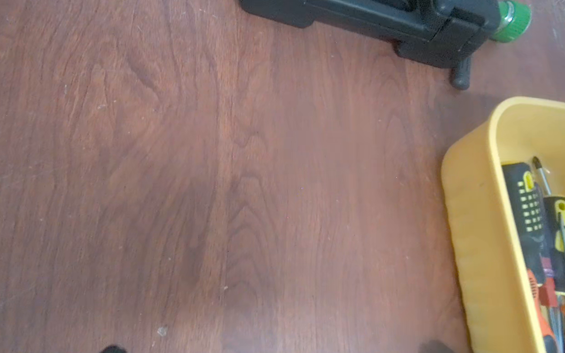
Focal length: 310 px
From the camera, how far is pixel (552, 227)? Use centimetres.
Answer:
Maybe 27.0 cm.
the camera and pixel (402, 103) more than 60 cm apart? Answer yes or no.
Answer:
no
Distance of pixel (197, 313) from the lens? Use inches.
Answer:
The depth is 7.8 in.
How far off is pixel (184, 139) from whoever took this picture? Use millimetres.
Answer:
Roughly 227 mm.
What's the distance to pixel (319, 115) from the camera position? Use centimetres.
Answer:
Pixel (319, 115) sits about 26.6 cm away.
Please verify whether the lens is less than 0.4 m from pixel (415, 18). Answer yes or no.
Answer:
yes
